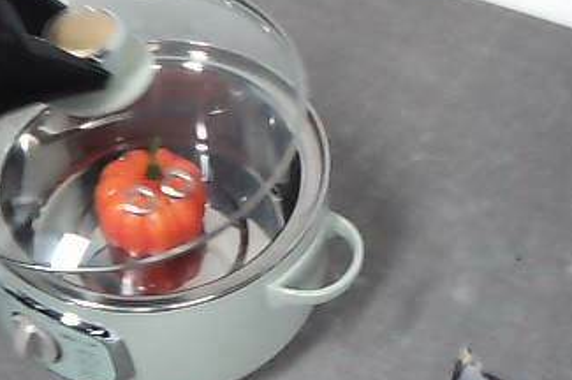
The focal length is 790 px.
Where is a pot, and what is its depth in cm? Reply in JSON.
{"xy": [180, 326], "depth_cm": 46.9}
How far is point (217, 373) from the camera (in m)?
0.52
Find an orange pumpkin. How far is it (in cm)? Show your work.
Position in the image: (148, 204)
Endpoints: (97, 211), (205, 191)
Apparent span = √((205 - 97)² + (211 - 191)²) = 110 px
True span ≈ 7.7 cm
Distance from the camera = focal length × true span / apparent span = 790 × 7.7 / 110 = 55.3 cm
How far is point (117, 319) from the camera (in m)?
0.46
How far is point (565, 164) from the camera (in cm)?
67.4
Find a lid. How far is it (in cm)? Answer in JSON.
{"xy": [180, 46], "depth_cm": 57.1}
